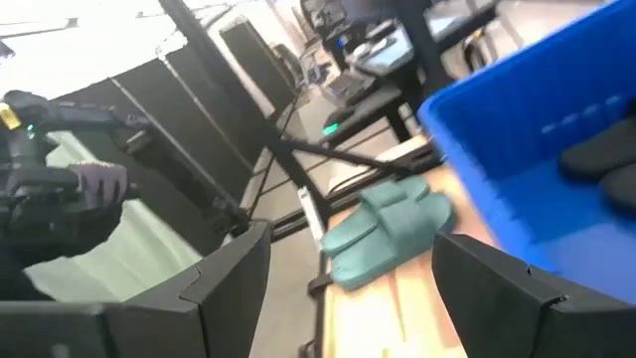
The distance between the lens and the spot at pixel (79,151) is 7.0 ft.
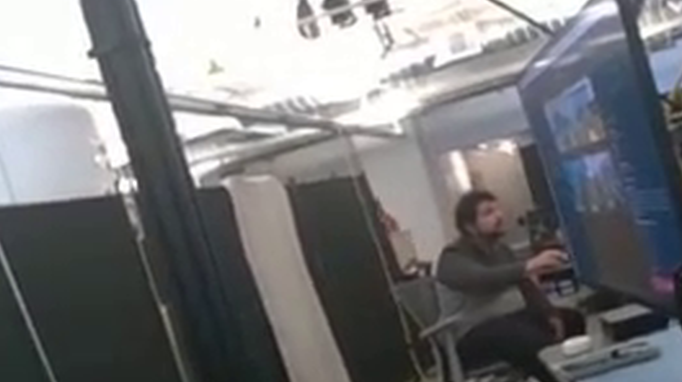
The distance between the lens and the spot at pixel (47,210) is 11.5 ft.
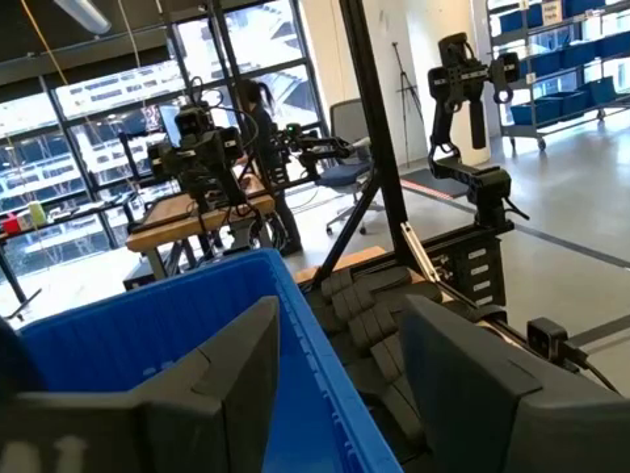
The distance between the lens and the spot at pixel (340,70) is 16.5 ft.
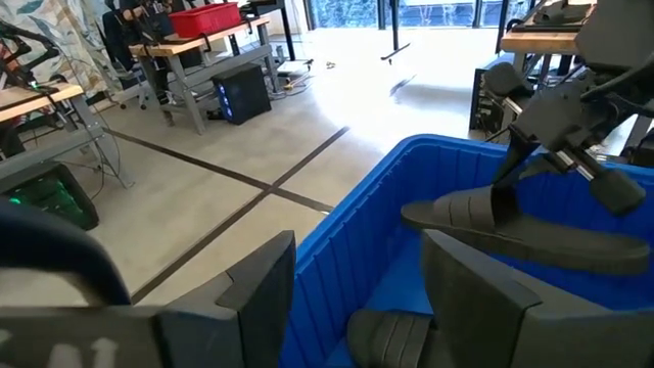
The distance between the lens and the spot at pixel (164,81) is 11.3 ft.
